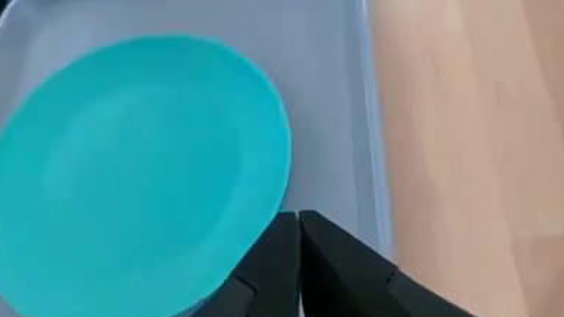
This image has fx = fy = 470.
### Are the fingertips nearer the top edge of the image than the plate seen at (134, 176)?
No.

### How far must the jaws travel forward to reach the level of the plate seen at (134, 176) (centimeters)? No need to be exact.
The approach-axis offset between the TCP and the plate seen at (134, 176) is 25 centimeters.

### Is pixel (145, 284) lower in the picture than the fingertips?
Yes.

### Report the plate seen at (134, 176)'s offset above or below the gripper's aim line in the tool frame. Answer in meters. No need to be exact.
The TCP, moving up or down in the gripper's frame to center on the plate seen at (134, 176), needs to go 0.09 meters down.

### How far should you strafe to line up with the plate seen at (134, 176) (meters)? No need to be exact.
In the left-right direction, the plate seen at (134, 176) is displaced from the claw by 0.11 meters to the left.

